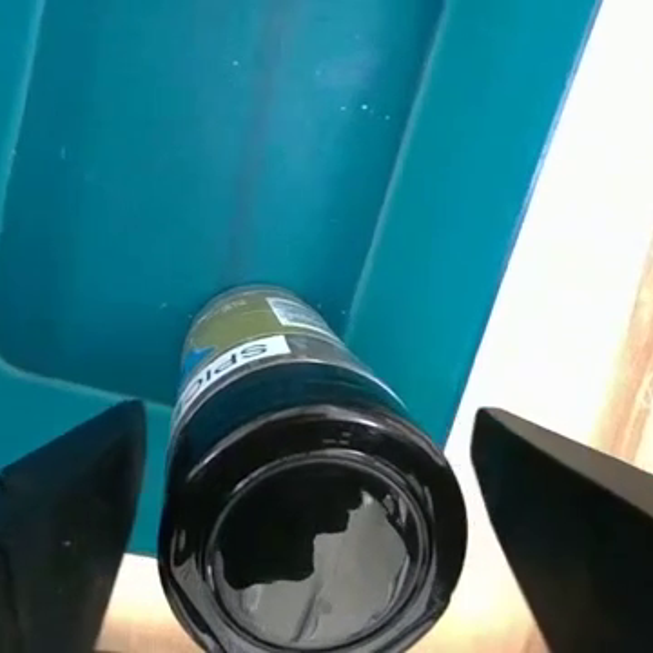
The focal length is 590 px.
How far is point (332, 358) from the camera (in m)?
0.102
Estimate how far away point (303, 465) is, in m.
0.080
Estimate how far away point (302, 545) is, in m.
0.081
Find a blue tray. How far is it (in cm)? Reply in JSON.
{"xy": [115, 156], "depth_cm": 16.9}
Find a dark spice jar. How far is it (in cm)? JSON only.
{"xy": [312, 546], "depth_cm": 8.2}
